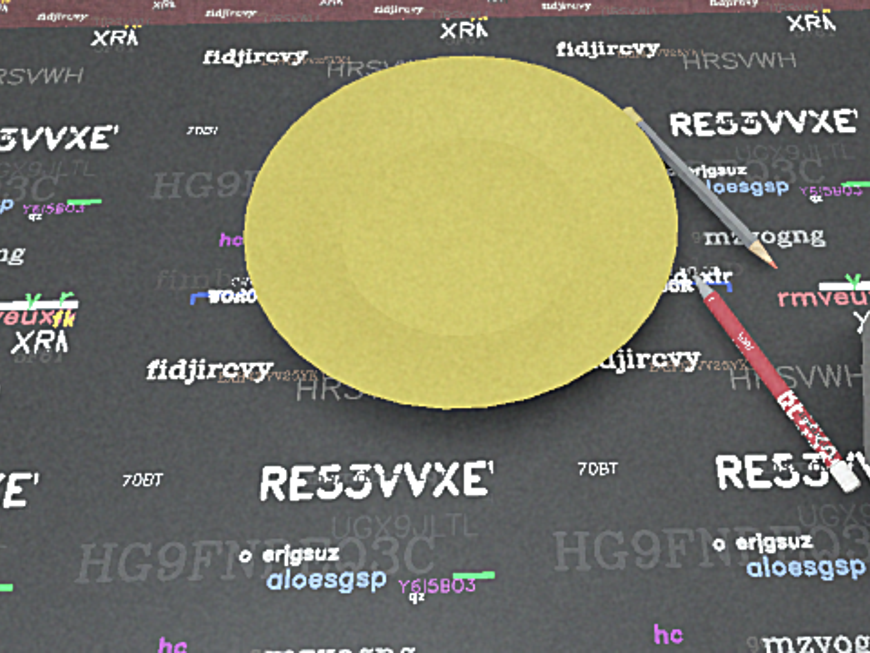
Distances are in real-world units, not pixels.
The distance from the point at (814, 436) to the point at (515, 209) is 0.20 m.
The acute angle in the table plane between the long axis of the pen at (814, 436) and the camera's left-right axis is 64 degrees.
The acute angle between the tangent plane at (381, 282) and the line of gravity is 90 degrees.
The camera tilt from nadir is 31 degrees.
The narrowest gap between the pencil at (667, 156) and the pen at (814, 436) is 0.03 m.
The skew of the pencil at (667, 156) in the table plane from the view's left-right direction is 58 degrees.
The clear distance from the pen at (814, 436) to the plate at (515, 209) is 0.02 m.
